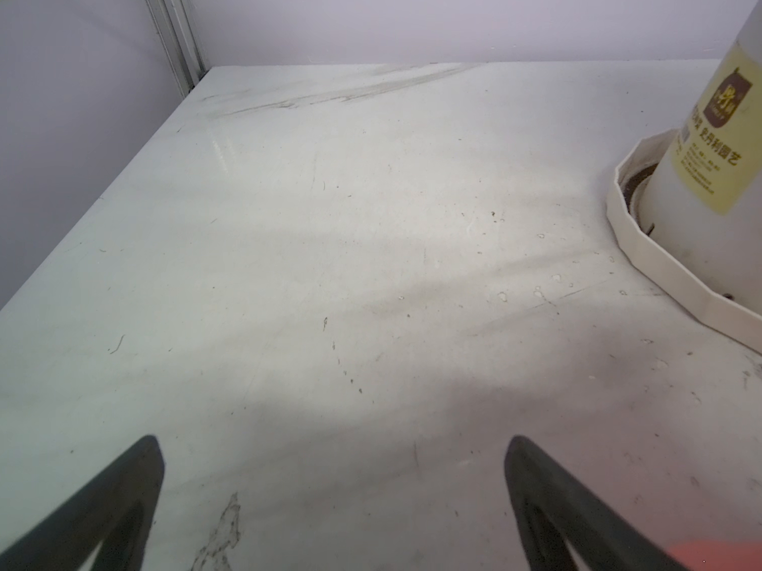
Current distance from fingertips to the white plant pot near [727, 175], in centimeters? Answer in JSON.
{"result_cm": 19.3}
